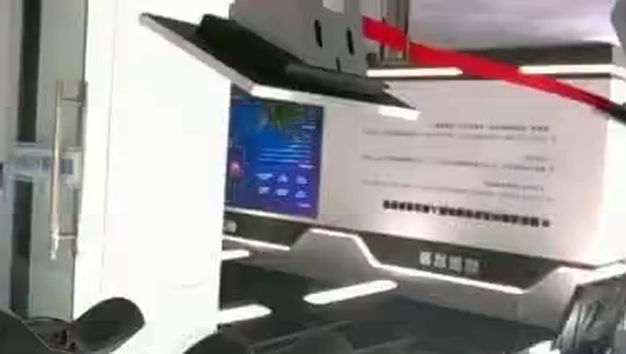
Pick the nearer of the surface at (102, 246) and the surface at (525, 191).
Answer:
the surface at (102, 246)
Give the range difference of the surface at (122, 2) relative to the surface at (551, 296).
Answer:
-4.16 m
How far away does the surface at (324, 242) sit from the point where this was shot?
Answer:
9.02 m
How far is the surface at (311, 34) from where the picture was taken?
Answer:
1.24 m
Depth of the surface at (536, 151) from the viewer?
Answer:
7.52 m
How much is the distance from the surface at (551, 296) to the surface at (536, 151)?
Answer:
1.44 m
